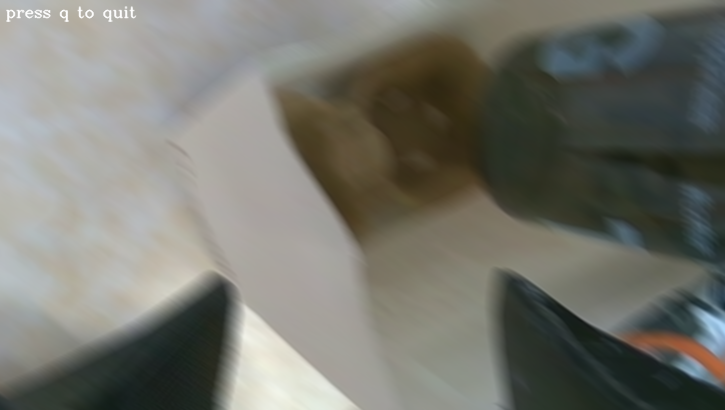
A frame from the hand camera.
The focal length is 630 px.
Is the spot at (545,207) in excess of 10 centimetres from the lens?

Yep.

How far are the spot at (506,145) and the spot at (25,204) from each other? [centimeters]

30.4 centimetres.

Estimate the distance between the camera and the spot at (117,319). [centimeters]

39.9 centimetres.

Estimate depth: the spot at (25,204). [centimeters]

38.0 centimetres.

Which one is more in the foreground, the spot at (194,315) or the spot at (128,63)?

The spot at (194,315).

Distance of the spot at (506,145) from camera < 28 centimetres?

Yep.

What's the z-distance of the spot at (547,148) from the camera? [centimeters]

19.4 centimetres.

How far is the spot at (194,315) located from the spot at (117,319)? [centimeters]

31.4 centimetres.

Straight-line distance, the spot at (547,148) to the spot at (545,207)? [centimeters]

2.0 centimetres.

